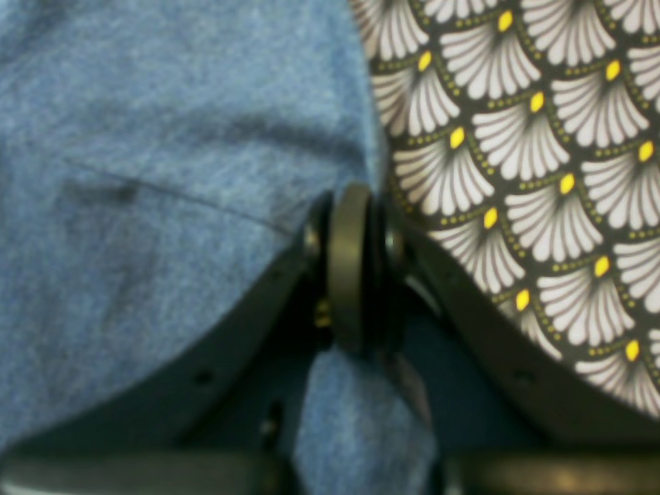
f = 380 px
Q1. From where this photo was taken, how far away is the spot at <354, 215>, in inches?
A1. about 3.7 inches

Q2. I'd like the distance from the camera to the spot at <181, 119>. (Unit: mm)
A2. about 125 millimetres

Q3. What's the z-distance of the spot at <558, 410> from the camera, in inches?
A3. about 1.9 inches

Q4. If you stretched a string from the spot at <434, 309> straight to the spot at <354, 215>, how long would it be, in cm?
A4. about 3.2 centimetres

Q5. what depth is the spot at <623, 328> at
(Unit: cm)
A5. about 10.8 centimetres

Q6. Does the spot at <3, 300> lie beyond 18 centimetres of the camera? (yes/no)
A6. no

